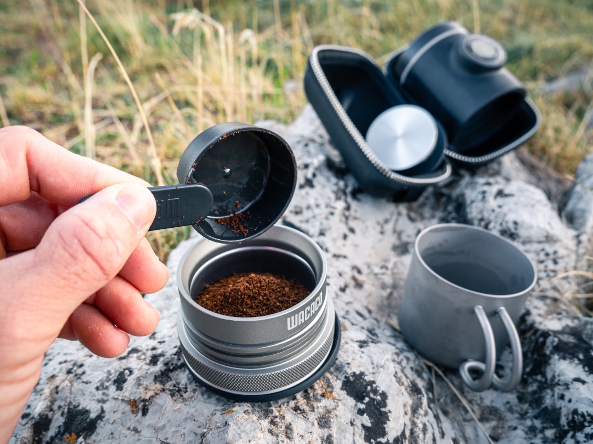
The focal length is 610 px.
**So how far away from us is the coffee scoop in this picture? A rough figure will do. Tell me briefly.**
It's 0.26 m away.

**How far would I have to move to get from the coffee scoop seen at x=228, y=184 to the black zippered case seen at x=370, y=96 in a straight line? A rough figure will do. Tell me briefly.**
It's about 0.18 m.

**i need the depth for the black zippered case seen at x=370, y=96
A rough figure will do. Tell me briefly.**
It's 0.41 m away.

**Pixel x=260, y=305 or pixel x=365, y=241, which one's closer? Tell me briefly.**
I'd say pixel x=260, y=305.

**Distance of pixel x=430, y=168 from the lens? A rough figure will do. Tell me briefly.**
0.36 m from the camera.

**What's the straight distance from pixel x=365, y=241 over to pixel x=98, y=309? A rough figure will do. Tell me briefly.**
Straight line: 0.16 m.

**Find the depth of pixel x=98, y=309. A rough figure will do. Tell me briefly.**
About 0.26 m from the camera.

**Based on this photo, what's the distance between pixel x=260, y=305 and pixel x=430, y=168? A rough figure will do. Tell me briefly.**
approx 0.16 m

